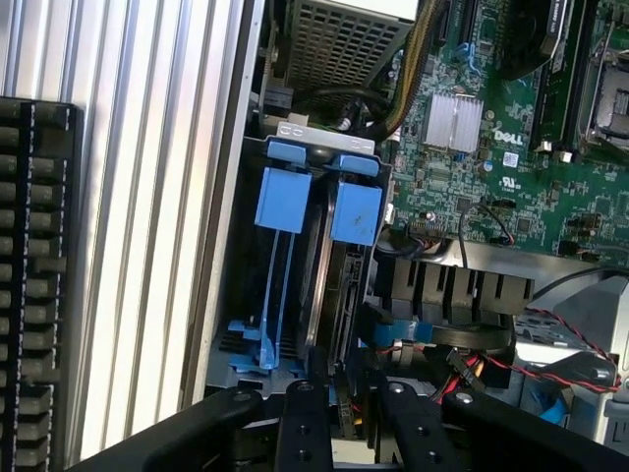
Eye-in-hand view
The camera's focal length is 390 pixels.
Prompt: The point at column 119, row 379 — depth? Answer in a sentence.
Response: Its depth is about 32.7cm.

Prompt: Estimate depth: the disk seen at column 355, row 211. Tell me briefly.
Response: Looks like 17.5cm.

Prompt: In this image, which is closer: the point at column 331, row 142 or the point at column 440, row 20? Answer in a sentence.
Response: It looks like the point at column 331, row 142 is nearer.

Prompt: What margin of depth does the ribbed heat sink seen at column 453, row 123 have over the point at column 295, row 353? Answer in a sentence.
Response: I'd say 10.4cm.

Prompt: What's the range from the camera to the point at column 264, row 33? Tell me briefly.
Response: Around 18.4cm.

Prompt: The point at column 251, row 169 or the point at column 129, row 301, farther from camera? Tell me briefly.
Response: Looks like the point at column 129, row 301.

